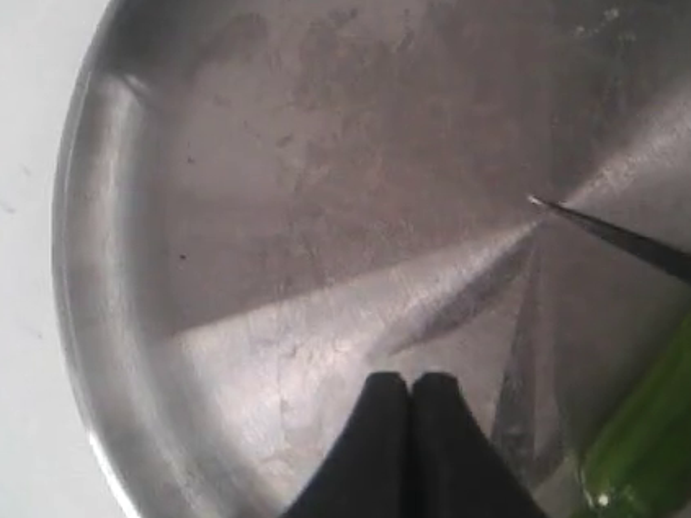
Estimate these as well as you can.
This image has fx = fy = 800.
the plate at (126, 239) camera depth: 0.232 m
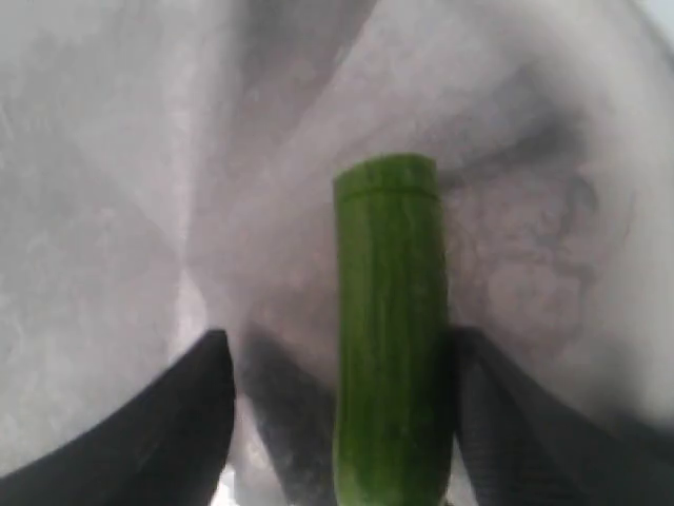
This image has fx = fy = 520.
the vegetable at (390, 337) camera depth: 0.109 m
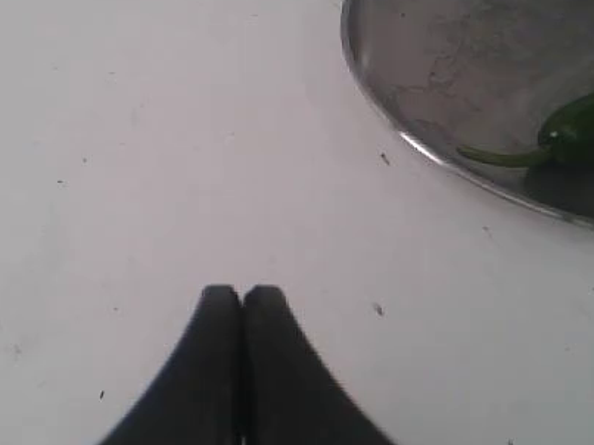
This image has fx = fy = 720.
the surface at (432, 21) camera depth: 0.370 m
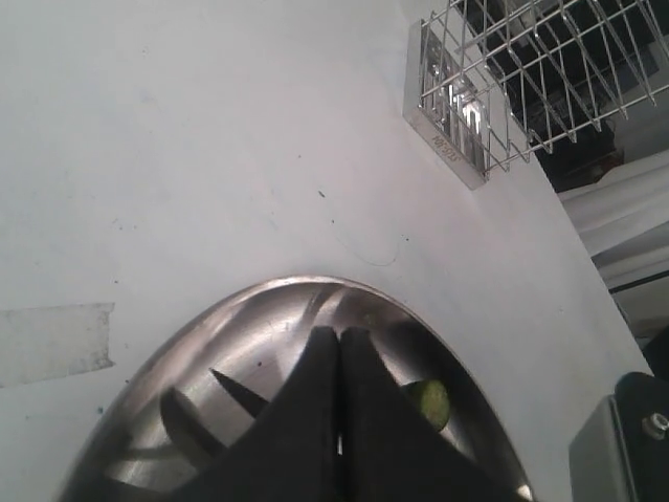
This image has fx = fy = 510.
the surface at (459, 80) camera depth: 0.499 m
